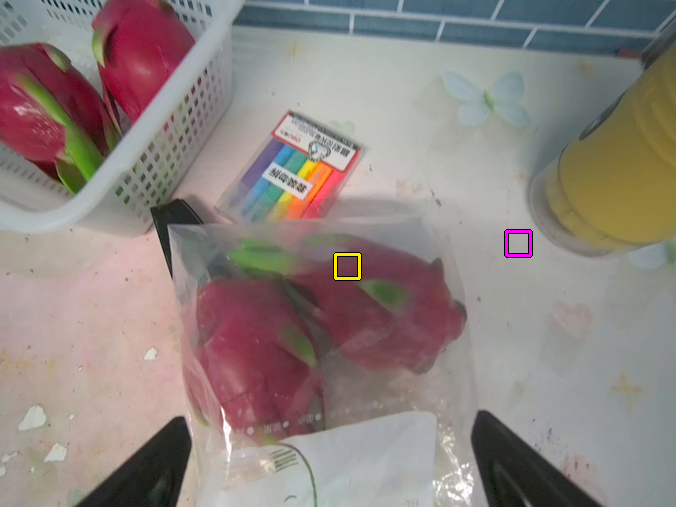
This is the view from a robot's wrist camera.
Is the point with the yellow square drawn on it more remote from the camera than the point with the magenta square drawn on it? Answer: No
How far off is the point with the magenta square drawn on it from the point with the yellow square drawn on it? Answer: About 8.3 inches
